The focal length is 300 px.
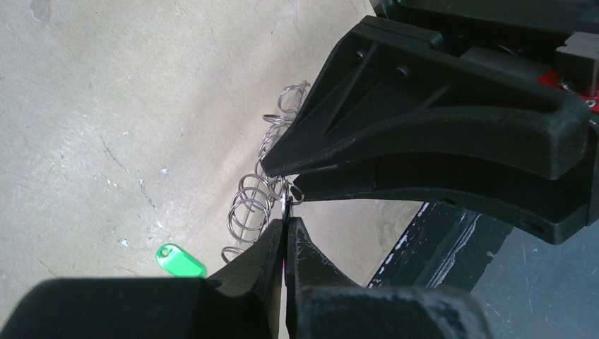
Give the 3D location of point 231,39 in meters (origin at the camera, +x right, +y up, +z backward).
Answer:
(-0.062, 0.113, -0.259)

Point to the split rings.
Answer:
(251, 205)

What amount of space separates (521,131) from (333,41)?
9.25 inches

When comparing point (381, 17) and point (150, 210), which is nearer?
point (381, 17)

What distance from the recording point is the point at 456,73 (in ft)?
0.295

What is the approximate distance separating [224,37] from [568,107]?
249 mm

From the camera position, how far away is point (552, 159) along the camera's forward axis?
7.3 centimetres

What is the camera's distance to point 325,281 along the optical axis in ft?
0.252

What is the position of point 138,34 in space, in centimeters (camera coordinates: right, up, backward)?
(-13.4, 11.1, -24.2)

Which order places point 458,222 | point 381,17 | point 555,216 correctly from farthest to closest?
point 458,222 > point 381,17 > point 555,216

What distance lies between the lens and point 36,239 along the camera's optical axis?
24.5cm

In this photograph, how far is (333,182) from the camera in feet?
0.510

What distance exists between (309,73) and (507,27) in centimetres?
20.4

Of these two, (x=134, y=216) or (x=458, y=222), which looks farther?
(x=458, y=222)

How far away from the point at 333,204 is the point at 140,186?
175mm

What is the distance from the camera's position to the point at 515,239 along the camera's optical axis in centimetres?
34.7

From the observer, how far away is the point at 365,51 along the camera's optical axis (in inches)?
5.21

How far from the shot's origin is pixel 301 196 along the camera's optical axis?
162 mm
